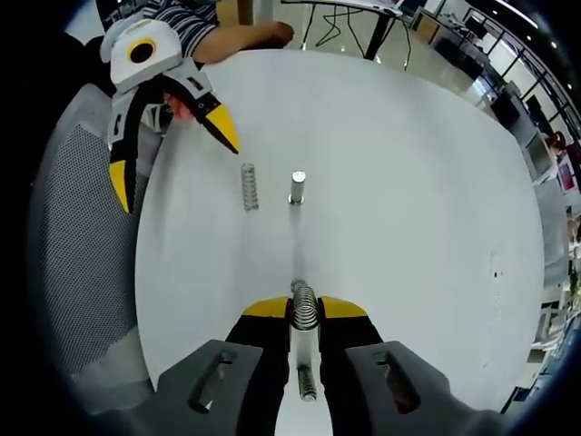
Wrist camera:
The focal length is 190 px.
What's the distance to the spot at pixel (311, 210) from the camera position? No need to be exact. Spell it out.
twenty-one centimetres

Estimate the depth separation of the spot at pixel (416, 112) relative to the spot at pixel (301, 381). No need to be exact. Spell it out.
fourteen centimetres

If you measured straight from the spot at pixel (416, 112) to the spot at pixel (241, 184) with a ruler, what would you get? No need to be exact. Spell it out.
thirty-four centimetres

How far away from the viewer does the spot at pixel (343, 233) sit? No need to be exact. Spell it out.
twenty centimetres

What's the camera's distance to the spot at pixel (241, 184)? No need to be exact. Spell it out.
twenty-one centimetres

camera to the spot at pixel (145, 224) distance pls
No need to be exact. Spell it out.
nineteen centimetres

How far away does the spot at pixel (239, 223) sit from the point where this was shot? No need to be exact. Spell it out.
twenty centimetres

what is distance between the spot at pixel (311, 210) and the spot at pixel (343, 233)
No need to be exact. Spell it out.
four centimetres

